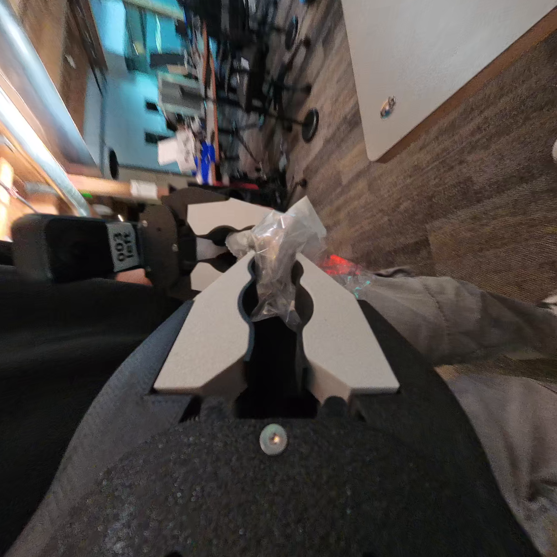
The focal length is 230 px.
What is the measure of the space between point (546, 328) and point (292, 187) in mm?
2112

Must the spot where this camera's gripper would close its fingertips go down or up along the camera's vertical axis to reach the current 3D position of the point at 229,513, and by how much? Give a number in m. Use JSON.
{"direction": "down", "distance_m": 0.055}

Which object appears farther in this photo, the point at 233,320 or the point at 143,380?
the point at 233,320

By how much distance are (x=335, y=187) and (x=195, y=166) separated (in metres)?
1.830

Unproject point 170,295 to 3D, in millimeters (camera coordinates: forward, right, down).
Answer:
(211, -98, 15)

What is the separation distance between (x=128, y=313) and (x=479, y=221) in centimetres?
114.8

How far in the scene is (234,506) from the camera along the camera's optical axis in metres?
0.041

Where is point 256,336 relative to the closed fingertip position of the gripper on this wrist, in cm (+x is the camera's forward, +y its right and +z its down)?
(15.9, -2.8, 9.3)

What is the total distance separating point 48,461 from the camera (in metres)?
0.165

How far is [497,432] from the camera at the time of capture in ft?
1.024

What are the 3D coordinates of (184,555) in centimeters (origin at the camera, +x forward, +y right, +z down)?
(3.7, -1.5, 4.3)

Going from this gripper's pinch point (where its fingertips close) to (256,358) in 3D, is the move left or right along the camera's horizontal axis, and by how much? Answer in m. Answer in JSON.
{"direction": "left", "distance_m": 0.026}

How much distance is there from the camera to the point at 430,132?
3.452 feet

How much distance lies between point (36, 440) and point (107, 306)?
0.422 feet

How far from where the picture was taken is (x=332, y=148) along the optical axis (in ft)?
5.647

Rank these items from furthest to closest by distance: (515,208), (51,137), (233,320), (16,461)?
(51,137) → (515,208) → (16,461) → (233,320)

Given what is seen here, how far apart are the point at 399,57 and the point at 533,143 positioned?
0.692 meters

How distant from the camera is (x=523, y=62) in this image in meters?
0.762

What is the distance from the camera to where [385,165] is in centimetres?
127.7

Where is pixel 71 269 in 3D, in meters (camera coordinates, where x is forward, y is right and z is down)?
(0.151, -0.134, -0.006)

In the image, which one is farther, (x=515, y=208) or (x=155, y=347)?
(x=515, y=208)

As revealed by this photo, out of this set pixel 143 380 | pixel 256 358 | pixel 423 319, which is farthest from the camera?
pixel 423 319

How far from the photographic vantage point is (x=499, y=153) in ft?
2.716

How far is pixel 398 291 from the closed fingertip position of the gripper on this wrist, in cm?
33.3

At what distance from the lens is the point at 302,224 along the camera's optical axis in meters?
0.134

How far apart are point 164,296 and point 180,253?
0.126 meters

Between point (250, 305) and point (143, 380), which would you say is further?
point (250, 305)
